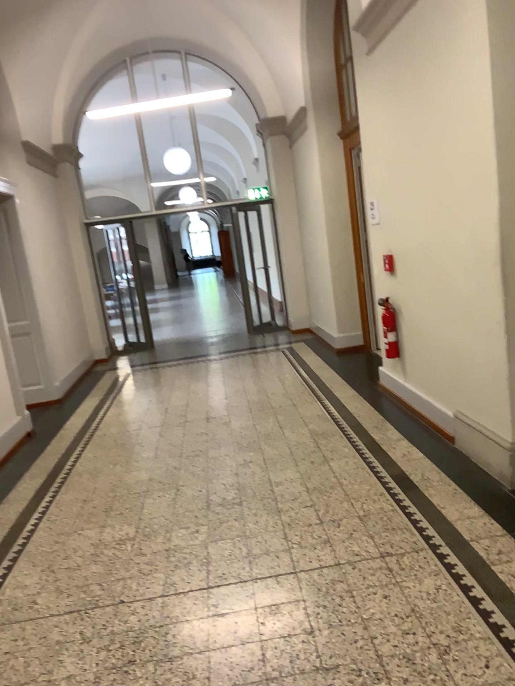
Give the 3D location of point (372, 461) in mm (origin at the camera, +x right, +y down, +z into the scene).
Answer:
(743, 780, 3701)

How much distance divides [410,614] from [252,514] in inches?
45.5

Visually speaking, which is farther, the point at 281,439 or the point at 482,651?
the point at 281,439

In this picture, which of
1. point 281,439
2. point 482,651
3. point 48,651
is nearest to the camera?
point 482,651

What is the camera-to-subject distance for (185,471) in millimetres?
3938

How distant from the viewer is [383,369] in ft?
16.3

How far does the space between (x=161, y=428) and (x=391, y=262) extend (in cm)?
239

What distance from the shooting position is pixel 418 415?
4.34 meters

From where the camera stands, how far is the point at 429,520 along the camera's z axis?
9.31 feet

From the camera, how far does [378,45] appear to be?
164 inches

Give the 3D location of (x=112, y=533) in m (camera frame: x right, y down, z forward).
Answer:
(-0.81, 1.07, 3.17)

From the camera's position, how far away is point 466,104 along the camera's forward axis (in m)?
2.96

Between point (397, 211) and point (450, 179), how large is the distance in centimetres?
100

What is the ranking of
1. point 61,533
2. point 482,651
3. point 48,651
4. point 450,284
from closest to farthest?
point 482,651 < point 48,651 < point 61,533 < point 450,284

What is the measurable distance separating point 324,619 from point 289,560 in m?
0.45

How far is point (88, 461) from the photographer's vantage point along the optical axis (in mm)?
4379

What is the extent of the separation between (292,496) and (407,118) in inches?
101

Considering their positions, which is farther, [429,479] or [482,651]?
[429,479]

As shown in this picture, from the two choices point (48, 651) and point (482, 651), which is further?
point (48, 651)

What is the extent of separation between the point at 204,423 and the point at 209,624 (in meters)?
2.68

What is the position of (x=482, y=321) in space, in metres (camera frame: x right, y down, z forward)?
(1.24, -0.11, 3.14)

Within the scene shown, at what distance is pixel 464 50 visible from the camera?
2.93 meters

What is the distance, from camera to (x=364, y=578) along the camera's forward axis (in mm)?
2455
